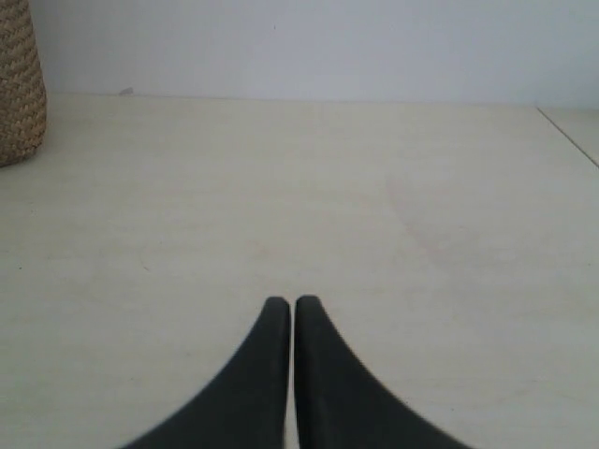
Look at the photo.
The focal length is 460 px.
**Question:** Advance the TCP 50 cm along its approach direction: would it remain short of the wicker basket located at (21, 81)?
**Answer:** no

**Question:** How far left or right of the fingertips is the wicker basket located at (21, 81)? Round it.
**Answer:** left by 10 in

